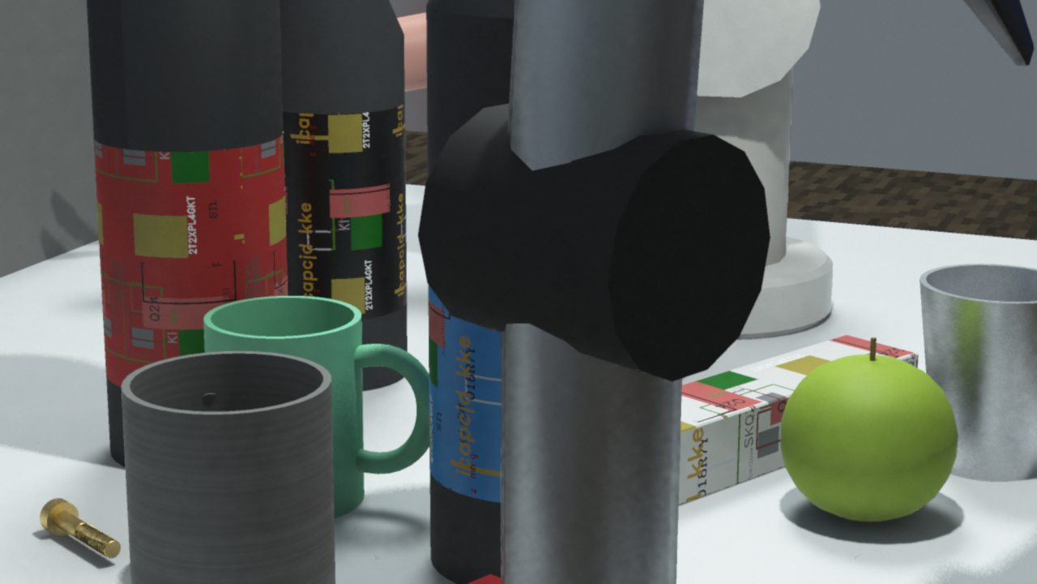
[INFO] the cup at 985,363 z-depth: 898 mm
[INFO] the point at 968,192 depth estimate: 5076 mm
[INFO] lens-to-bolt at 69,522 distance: 837 mm
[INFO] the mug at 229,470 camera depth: 696 mm
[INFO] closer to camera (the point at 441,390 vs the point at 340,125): The point at 441,390
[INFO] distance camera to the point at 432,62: 761 mm
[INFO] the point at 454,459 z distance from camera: 788 mm
